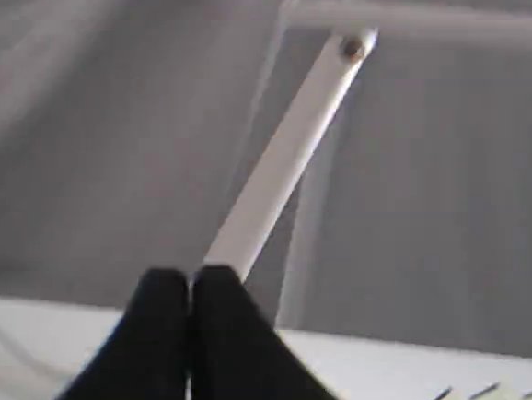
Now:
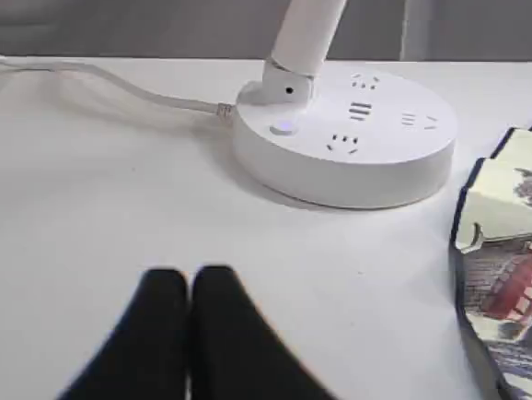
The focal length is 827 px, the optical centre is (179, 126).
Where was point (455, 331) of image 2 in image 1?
out of view
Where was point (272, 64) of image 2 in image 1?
hidden
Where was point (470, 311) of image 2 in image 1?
out of view
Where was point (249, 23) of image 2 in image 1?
[149, 209]
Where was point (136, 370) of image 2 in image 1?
on the gripper
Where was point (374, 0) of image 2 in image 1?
hidden
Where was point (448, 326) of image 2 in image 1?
out of view
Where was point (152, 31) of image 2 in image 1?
[54, 204]
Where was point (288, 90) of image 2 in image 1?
hidden
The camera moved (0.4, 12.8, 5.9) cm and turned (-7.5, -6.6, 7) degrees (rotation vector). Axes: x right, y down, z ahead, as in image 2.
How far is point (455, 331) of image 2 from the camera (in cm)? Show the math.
Match in image 1: out of view, so can't triangulate
Depth by eye ≈ 41.0 cm
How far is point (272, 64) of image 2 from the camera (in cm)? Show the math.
Match in image 1: hidden, so can't triangulate
Depth by eye ≈ 54.7 cm
